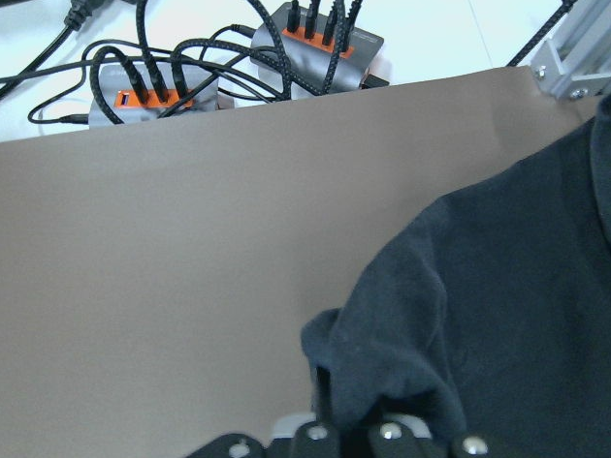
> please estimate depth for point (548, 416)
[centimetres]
Around 18.7 cm.
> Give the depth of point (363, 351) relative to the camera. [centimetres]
Around 13.7 cm.
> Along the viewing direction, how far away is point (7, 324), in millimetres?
Around 210 mm.
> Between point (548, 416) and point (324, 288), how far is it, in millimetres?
Around 111 mm.
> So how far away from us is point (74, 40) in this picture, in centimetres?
Around 37.5 cm.
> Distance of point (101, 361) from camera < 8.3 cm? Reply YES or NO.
NO.
